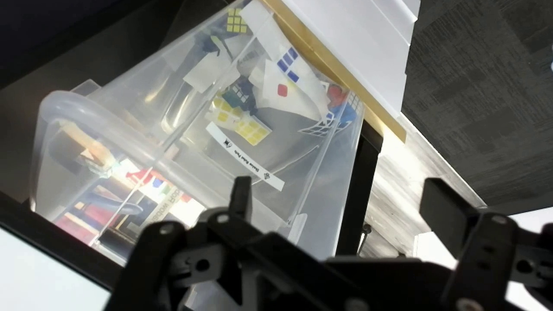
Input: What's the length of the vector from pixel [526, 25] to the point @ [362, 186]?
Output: 114.2 cm
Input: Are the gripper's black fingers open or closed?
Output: The gripper's fingers are open, with a gap between them.
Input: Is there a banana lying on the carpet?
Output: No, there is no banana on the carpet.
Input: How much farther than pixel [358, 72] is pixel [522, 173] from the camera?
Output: 100.8 cm
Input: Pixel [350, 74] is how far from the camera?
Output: 52.4 cm
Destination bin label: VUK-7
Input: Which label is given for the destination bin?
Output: The destination bin label is VUK-7.
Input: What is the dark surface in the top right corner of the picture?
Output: Dark grey patterned carpet
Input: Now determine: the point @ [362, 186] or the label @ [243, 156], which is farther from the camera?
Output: the point @ [362, 186]
